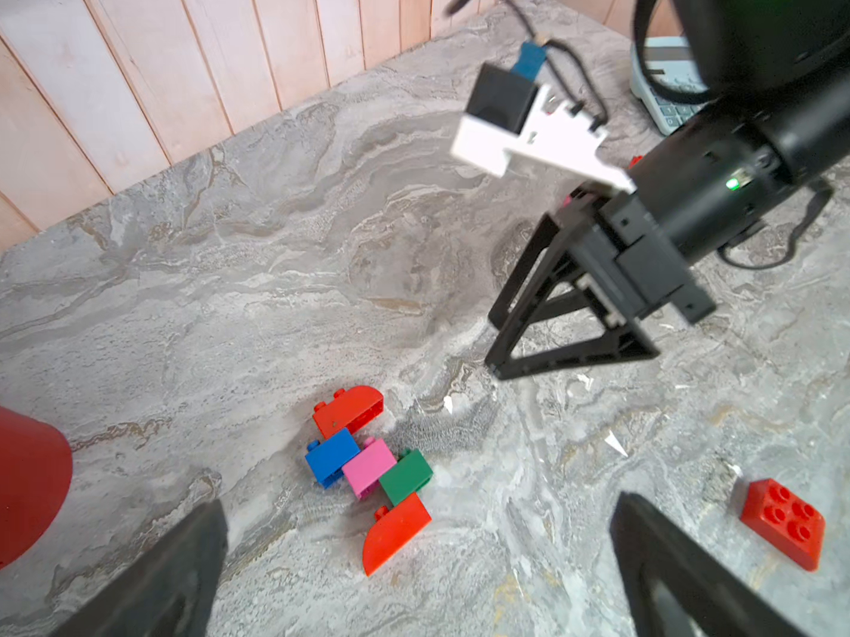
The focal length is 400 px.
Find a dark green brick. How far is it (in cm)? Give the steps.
Position in the image: (408, 476)
Edges: (384, 490), (426, 461)
Size in the image = √((426 - 384)² + (490 - 461)²) = 51 px
Real size ≈ 3.1 cm
Distance = focal length × real size / size in the image = 400 × 3.1 / 51 = 24.3 cm
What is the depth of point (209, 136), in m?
0.441
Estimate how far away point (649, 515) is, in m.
0.082
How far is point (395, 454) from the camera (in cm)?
29.6
